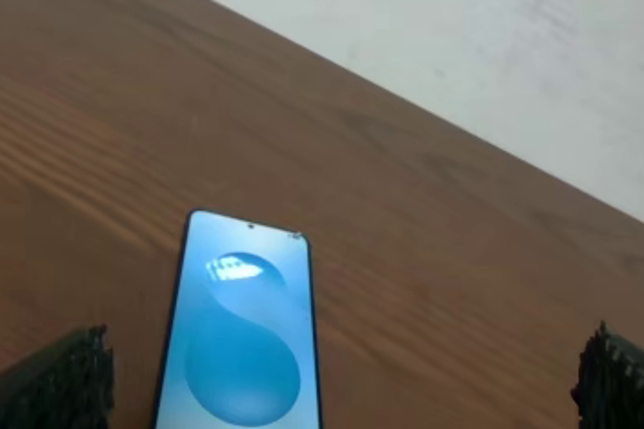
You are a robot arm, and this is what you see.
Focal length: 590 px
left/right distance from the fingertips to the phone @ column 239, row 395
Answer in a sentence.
The side-to-side move that centers the gripper on the phone @ column 239, row 395 is 4.9 cm to the left.
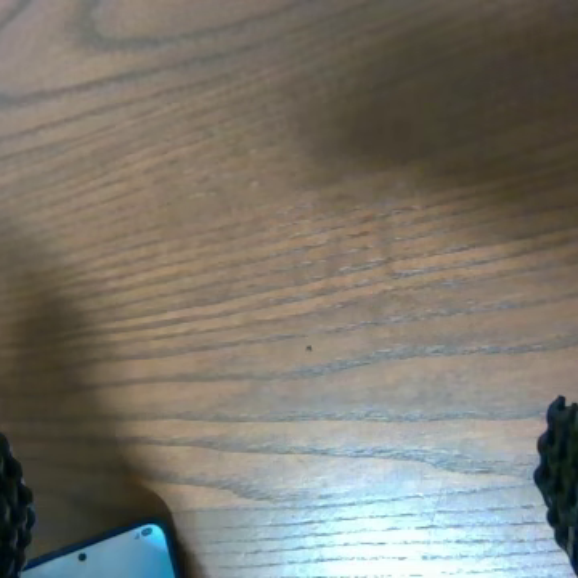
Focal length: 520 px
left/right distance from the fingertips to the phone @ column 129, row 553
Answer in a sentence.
The side-to-side move that centers the gripper on the phone @ column 129, row 553 is 6.0 cm to the left.
